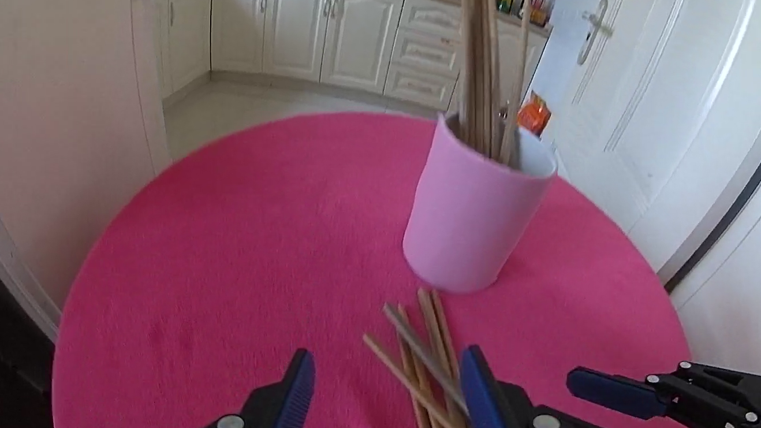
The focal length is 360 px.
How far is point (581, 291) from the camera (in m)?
0.279
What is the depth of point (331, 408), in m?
0.180
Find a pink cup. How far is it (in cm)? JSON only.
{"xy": [473, 209], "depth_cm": 20.9}
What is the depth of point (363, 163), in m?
0.333
